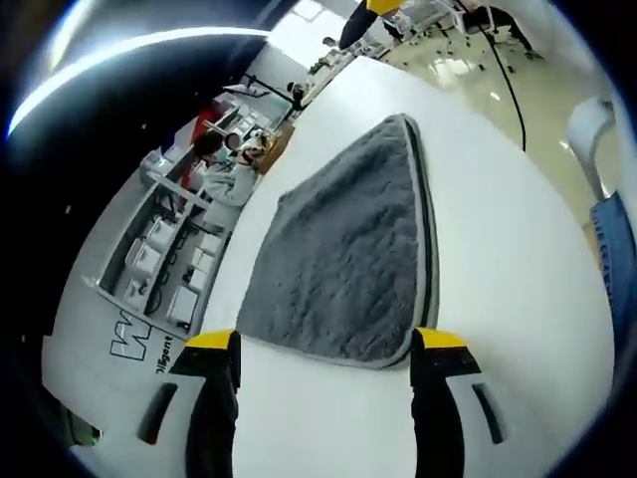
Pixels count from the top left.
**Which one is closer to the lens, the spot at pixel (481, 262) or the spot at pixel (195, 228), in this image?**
The spot at pixel (481, 262).

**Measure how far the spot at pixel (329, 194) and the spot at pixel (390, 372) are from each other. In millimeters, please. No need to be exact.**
About 235 mm.

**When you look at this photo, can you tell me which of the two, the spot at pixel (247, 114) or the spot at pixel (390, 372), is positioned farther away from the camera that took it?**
The spot at pixel (247, 114).

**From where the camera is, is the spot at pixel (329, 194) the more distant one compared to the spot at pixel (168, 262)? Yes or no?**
No.

